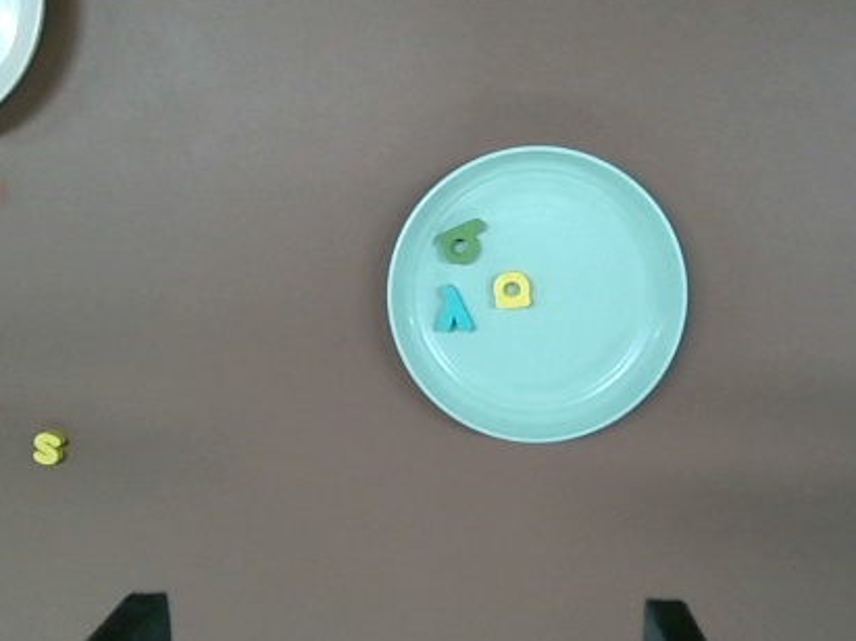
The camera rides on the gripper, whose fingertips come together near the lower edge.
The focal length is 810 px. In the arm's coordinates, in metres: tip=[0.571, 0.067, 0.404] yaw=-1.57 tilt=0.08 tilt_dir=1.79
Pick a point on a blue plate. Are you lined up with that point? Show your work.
Blue plate: at (548, 371)
Spot straight below the gripper: (492, 332)
Offset right in the picture ≈ 0.039 m
Offset up in the picture ≈ -0.028 m
Picture right, in the arm's axes = (cos(yaw), sin(yaw)) = (cos(-1.57), sin(-1.57)) = (0.001, -1.000)
Picture up, in the arm's axes = (-sin(yaw), cos(yaw)) = (1.000, 0.001)
Move = offset right · picture right + offset up · picture up = 0.039 · (0.001, -1.000) + (-0.028) · (1.000, 0.001) = (-0.028, -0.039) m
Goal = tip + move = (0.571, 0.067) + (-0.028, -0.039) = (0.543, 0.028) m
Distance to move = √((-0.028)² + (-0.039)²) = 0.048 m
Lined up (within 0.02 m)? 0.048 ≥ 0.02, so no
